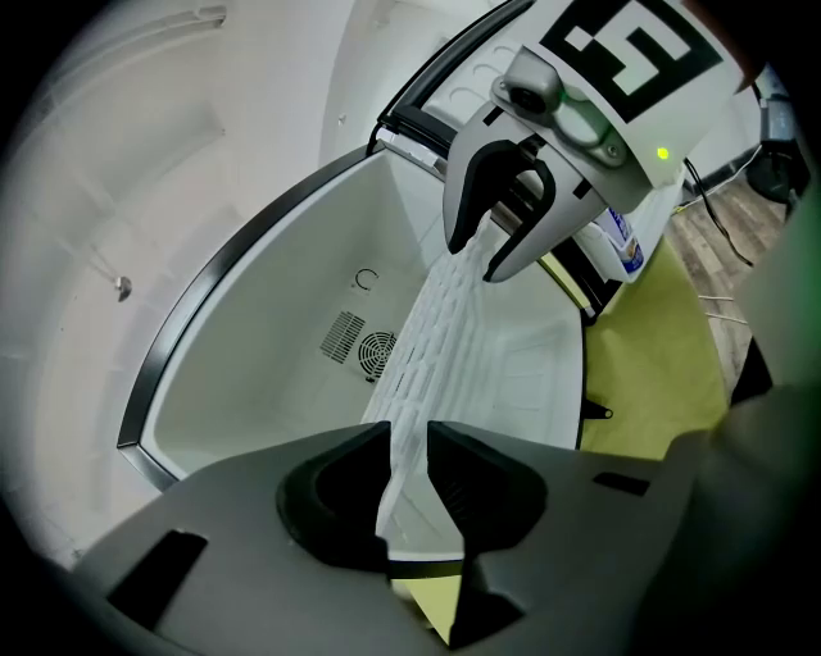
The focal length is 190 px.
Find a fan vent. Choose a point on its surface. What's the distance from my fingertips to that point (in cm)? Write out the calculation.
Where the fingertips would meet: pixel (425, 414), depth ~ 11.0 cm
Fan vent: pixel (376, 354), depth ~ 33.1 cm
Forward = object depth - fingertip depth = 33.1 - 11.0 = 22.1 cm
Right of the fingertips ~ -6.9 cm
Down from the fingertips ~ -0.4 cm
Distance = sqrt(forward**2 + right**2 + down**2) = sqrt(22.1**2 + (-6.9)**2 + (-0.4)**2) = 23.2 cm
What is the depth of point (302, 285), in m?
0.21
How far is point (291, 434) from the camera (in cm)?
23.9
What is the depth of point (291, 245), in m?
0.15
